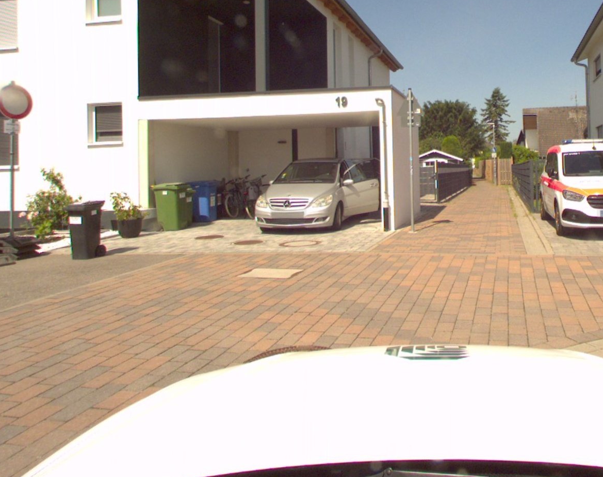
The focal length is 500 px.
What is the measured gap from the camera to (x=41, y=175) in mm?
13587

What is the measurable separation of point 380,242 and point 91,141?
7.91 m

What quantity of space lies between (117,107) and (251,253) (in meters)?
6.38

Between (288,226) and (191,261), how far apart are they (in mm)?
2711

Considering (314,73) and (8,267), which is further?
(314,73)

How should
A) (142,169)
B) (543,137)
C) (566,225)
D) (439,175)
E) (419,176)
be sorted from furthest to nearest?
(543,137)
(439,175)
(419,176)
(142,169)
(566,225)

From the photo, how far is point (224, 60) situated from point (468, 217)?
8.93 meters

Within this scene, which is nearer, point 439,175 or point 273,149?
point 273,149

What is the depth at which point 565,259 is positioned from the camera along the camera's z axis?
6.48 metres

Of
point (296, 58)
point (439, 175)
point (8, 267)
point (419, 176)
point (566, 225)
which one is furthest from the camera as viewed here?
point (439, 175)

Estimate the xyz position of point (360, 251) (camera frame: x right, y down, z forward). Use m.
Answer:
(0.99, 0.20, 8.13)

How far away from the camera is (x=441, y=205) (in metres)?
16.6

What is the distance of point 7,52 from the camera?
13483 mm

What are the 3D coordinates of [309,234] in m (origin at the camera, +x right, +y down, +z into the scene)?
(0.25, -0.11, 10.59)

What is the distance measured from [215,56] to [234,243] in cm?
826

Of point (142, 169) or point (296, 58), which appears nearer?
point (142, 169)

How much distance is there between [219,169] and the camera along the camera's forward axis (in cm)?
1594

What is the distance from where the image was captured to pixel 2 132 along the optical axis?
553 inches

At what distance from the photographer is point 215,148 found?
15.7 metres

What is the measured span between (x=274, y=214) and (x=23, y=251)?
162 inches

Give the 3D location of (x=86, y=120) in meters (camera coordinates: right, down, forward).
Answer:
(-4.88, -2.83, 13.01)

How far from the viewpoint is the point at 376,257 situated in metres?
7.55

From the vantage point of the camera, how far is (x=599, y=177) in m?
8.06
